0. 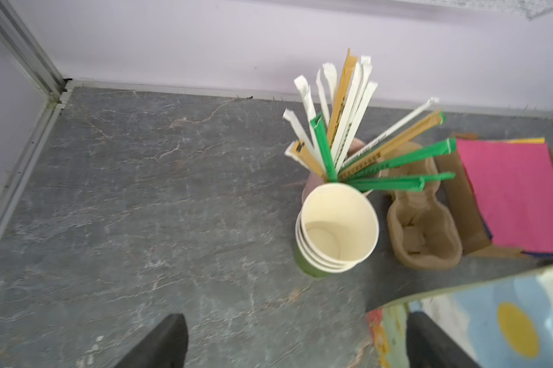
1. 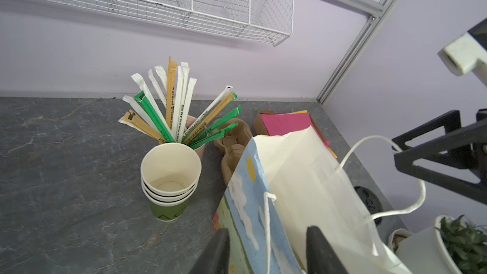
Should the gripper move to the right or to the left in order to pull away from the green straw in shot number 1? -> Right.
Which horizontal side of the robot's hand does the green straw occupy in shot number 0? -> Right.
